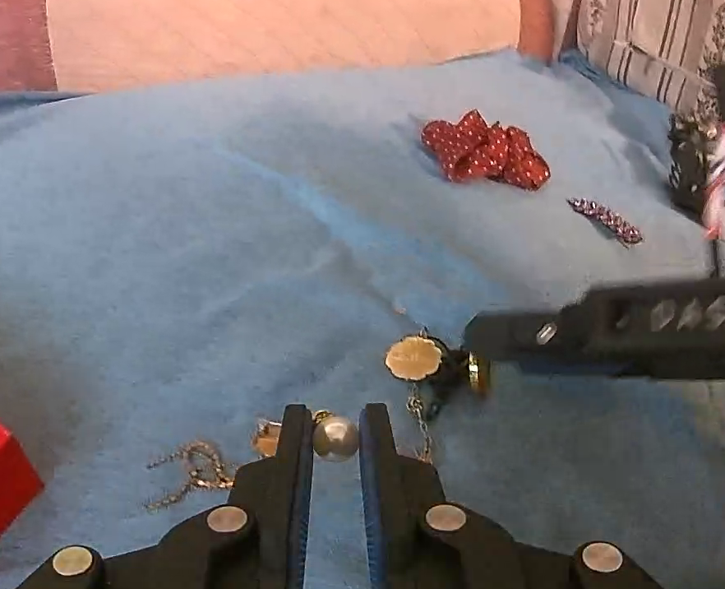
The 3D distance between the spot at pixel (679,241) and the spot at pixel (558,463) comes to 10.2in.
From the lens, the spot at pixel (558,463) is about 7.7in away.
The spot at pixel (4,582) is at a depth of 4.8in.
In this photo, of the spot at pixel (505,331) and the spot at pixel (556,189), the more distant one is the spot at pixel (556,189).
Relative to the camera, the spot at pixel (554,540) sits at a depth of 6.6in.
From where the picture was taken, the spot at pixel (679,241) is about 13.8in away.
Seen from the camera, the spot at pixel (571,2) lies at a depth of 26.8in.
